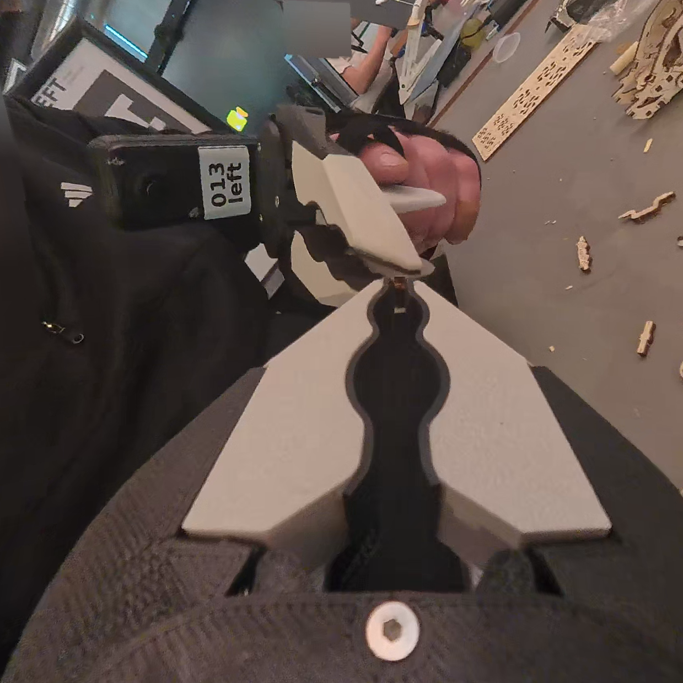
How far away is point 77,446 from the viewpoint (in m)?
0.297

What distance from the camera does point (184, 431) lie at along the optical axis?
0.276 ft

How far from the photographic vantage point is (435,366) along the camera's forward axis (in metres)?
0.095

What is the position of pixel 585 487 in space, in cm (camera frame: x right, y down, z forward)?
(3.9, 2.3, 6.6)

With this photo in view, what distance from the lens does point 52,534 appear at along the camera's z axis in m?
0.285

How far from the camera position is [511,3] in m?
0.667

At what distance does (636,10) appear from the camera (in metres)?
0.356

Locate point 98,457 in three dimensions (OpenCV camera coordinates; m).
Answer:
(-0.143, 0.069, 0.296)

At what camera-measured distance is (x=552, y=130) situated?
39.4 centimetres

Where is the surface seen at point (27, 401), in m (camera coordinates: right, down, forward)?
(-0.180, 0.033, 0.291)

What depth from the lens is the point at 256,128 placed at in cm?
366.1

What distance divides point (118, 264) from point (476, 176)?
0.251m

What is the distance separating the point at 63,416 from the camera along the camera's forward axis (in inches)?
11.76
